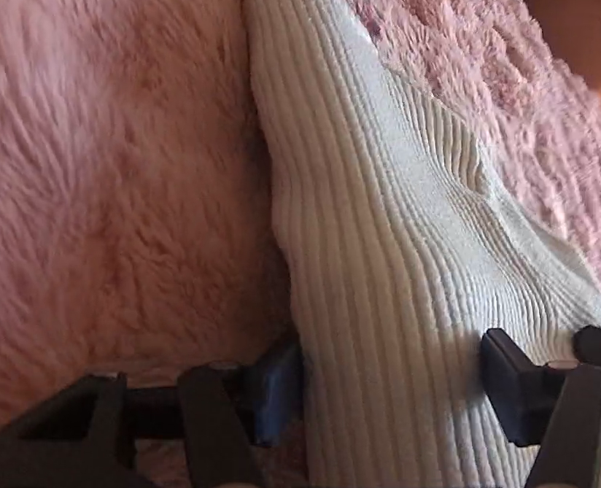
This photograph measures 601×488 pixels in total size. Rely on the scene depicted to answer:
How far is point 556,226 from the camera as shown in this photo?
409 millimetres

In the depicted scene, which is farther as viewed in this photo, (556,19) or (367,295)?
(556,19)

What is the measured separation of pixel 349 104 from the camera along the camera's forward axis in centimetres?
16.8

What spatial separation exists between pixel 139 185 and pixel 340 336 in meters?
0.070

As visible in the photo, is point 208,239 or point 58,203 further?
point 208,239

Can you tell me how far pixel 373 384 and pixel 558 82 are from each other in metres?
0.883

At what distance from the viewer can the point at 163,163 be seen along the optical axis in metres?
0.161

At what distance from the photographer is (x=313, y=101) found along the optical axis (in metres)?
0.167

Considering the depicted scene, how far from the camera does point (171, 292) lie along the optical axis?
146 millimetres

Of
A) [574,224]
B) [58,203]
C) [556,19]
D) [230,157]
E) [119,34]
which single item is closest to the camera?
[58,203]

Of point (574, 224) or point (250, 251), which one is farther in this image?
point (574, 224)

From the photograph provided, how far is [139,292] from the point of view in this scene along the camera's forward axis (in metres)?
0.139

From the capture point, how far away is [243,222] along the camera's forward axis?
0.177 meters

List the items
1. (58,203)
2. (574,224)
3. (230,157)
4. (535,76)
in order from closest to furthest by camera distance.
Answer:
(58,203) < (230,157) < (574,224) < (535,76)

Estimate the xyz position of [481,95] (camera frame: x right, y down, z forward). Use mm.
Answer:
(142, -119, 405)

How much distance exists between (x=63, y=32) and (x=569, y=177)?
1.720ft

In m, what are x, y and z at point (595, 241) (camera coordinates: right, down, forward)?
(0.297, 0.000, 0.495)

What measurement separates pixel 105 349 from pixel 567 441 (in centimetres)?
10.3

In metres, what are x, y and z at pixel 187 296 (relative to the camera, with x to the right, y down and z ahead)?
(-0.032, 0.015, 0.150)

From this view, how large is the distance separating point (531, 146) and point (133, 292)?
0.424 meters

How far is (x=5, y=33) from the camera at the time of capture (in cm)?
12.8

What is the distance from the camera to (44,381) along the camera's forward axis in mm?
109

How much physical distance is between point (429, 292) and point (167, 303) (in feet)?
0.228
